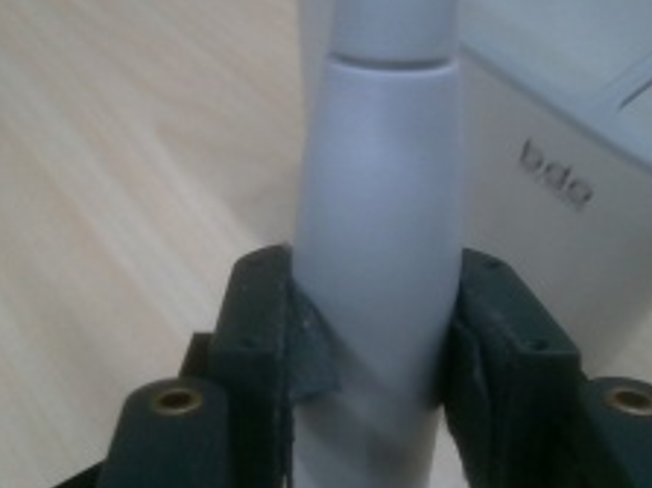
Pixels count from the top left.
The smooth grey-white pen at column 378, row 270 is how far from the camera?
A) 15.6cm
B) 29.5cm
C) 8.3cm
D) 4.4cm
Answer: C) 8.3cm
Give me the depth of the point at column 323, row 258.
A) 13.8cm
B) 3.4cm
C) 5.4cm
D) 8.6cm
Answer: D) 8.6cm
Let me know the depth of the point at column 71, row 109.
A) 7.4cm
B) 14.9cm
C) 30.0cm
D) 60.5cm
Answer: C) 30.0cm
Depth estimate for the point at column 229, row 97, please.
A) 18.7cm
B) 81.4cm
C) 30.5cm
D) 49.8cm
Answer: C) 30.5cm
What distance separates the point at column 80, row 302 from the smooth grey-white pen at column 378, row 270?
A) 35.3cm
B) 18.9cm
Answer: B) 18.9cm
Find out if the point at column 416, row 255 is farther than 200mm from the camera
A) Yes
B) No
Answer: B) No
